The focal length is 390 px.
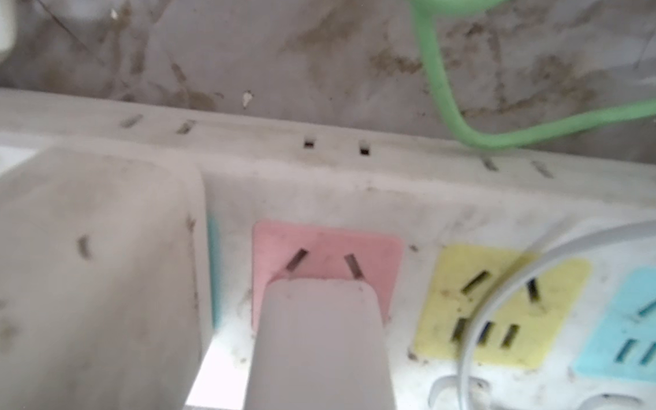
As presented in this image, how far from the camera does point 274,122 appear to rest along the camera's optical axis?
10.0 cm

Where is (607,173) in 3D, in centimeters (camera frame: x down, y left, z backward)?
(-0.7, -6.7, -9.5)

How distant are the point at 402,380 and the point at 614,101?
0.284ft

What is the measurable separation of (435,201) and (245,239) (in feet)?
0.137

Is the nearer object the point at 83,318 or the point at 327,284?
the point at 83,318

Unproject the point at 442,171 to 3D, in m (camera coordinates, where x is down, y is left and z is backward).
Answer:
(-0.007, -0.025, -0.086)

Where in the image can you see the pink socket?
[327,252]

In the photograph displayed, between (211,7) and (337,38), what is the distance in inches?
1.22

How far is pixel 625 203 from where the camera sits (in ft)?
0.272

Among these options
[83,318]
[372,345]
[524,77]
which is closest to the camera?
[83,318]

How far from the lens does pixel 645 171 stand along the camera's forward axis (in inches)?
3.92

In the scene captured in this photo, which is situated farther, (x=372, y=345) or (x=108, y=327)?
(x=372, y=345)

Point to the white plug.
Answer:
(324,408)

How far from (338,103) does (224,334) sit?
0.211 feet

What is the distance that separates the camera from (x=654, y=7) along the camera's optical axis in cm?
9.1

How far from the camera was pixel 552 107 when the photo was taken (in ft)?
0.334

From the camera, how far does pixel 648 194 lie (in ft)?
0.288

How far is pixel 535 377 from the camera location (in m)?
0.104

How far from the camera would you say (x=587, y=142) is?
4.16 inches
